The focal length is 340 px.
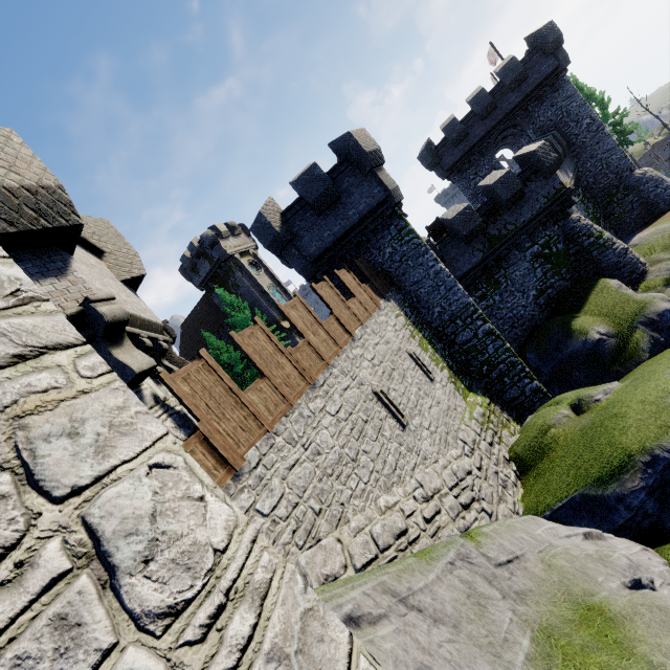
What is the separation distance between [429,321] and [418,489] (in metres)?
8.98

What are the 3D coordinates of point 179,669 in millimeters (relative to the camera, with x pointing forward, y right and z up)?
(1219, -566, -1217)

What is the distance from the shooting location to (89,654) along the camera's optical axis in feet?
3.60

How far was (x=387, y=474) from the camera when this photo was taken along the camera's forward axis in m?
8.68

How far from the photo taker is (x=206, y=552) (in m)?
1.52

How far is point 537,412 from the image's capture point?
14828mm

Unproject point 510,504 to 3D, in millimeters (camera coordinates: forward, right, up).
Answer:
(11062, 5791, -5583)

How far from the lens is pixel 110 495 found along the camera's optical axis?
1.35 metres

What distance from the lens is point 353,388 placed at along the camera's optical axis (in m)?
9.61

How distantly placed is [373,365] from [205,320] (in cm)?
3990

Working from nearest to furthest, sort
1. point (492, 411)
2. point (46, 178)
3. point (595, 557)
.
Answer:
point (46, 178)
point (595, 557)
point (492, 411)

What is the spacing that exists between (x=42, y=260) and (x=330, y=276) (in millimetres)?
11570

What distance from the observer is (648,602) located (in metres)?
4.66

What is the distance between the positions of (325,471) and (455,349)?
11005 mm

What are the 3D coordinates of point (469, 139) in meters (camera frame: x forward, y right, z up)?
(27.80, 11.16, 16.20)

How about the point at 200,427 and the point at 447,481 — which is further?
the point at 447,481

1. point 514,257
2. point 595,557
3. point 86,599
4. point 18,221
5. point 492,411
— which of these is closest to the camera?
point 86,599

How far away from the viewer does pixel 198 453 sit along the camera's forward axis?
5.75 m

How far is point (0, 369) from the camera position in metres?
1.33

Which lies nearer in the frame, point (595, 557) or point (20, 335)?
point (20, 335)

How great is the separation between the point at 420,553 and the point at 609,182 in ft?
106

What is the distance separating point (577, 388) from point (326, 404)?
16.0m

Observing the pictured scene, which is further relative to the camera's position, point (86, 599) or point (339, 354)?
point (339, 354)
